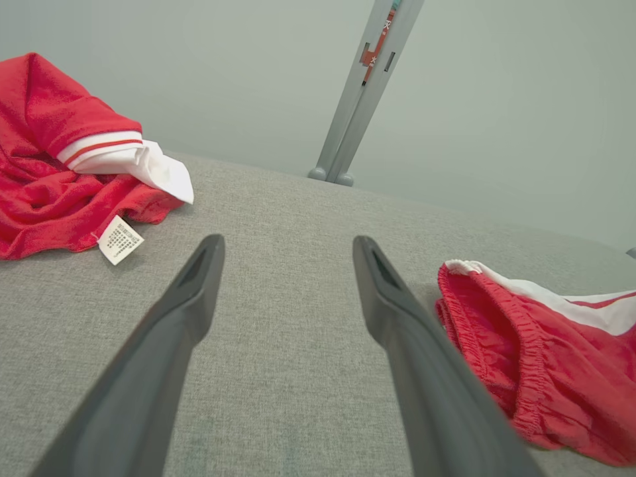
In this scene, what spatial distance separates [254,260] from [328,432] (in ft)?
0.440

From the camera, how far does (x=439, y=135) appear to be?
717 mm

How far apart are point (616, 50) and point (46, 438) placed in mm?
978

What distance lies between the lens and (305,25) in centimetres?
54.5

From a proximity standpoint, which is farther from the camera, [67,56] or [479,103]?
[479,103]

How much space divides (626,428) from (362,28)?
610 millimetres

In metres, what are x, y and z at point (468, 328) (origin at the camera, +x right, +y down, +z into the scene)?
(0.107, 0.064, 0.246)

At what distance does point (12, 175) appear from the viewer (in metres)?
0.214

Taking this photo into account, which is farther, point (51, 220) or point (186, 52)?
point (186, 52)

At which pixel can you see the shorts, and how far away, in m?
(583, 370), 0.231 m

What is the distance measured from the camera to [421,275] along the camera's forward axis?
1.051 feet

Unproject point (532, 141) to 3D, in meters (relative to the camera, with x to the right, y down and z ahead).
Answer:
(0.472, -0.215, 0.752)

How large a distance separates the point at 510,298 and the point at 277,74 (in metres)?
0.537

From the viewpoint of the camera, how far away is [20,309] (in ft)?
0.571

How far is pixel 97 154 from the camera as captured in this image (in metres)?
0.221

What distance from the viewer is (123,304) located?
0.653ft

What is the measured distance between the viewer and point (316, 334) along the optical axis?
0.765 feet
